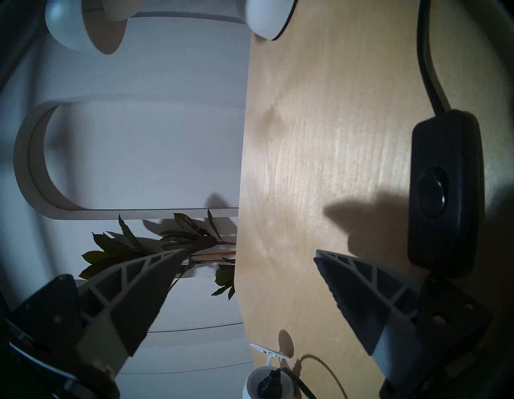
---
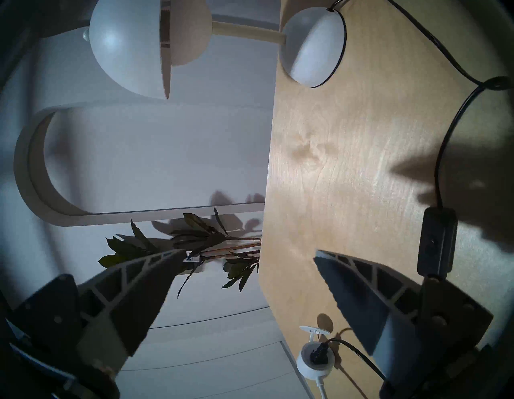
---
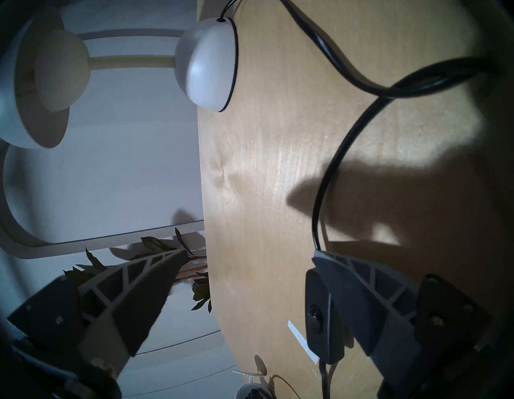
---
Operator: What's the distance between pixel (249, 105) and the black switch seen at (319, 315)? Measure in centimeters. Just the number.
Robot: 18.6
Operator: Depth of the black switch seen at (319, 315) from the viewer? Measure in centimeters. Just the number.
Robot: 11.1
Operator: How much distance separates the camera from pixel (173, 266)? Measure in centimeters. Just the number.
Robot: 9.6
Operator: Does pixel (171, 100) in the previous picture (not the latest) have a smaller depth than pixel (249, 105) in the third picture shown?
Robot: No
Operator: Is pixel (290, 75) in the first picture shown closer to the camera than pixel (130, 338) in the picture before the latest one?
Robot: No
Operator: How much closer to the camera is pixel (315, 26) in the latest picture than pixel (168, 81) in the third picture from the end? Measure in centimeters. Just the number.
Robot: 104.5
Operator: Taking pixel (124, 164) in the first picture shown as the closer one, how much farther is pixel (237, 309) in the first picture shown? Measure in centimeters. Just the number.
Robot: 56.2
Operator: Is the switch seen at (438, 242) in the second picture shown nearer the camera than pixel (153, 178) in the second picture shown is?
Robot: Yes
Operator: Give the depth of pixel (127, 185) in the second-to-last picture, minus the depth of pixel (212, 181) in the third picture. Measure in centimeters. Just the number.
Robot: 103.6
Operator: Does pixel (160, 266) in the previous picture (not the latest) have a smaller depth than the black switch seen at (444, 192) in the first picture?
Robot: No
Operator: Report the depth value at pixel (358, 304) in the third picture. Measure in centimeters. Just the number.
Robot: 7.0
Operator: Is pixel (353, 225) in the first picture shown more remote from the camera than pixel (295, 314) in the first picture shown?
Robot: No
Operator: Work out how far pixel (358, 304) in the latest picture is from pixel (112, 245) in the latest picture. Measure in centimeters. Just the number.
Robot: 154.0
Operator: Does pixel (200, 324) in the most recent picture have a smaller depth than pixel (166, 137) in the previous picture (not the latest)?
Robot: No
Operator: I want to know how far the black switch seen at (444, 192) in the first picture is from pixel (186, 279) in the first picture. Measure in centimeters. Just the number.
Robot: 178.8
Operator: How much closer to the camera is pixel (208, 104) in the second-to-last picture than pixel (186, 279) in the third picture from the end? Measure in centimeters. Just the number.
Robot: 26.9
